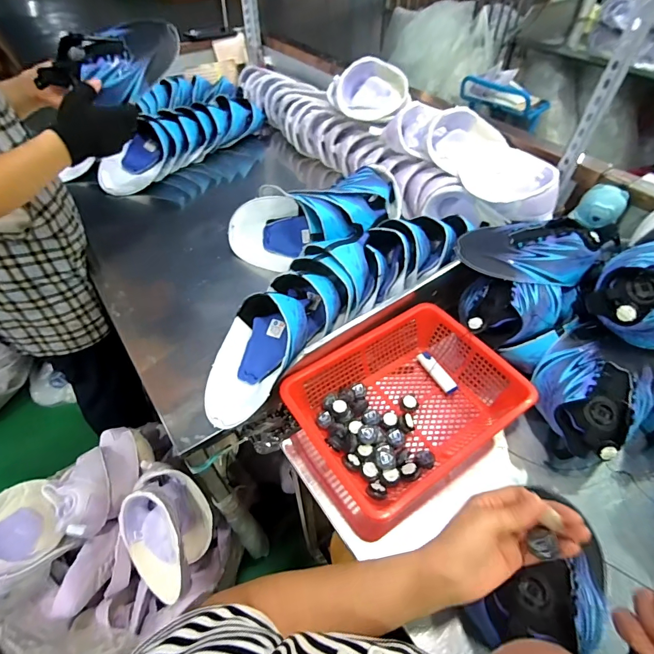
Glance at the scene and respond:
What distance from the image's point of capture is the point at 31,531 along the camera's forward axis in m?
0.705

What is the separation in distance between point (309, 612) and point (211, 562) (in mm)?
601

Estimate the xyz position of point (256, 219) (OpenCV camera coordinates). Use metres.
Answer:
(-0.144, -0.219, 0.794)

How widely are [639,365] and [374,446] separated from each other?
38.8cm

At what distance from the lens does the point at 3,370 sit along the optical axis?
129.6cm

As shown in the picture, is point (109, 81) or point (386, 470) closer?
point (386, 470)

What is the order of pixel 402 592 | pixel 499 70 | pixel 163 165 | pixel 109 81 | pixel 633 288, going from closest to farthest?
1. pixel 402 592
2. pixel 633 288
3. pixel 109 81
4. pixel 163 165
5. pixel 499 70

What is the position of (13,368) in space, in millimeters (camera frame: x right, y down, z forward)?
(-1087, 146, 1327)

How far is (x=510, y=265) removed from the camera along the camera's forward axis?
610 millimetres

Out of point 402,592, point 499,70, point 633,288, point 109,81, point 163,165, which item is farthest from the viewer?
point 499,70

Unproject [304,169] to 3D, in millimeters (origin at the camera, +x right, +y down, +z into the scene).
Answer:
(-64, -453, 1117)

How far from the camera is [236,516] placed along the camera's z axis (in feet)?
2.656

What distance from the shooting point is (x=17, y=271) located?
0.667 meters

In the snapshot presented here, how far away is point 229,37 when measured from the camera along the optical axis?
51.40 inches

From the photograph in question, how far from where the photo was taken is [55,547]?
67.4 centimetres

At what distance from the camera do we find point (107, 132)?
66.8 cm

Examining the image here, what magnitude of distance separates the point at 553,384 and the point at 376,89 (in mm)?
781

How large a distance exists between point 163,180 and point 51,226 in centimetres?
40.6

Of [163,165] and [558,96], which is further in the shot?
[558,96]

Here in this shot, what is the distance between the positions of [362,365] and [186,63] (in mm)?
1216

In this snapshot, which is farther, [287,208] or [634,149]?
[634,149]

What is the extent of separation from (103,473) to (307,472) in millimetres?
450

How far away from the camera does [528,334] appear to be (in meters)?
0.579
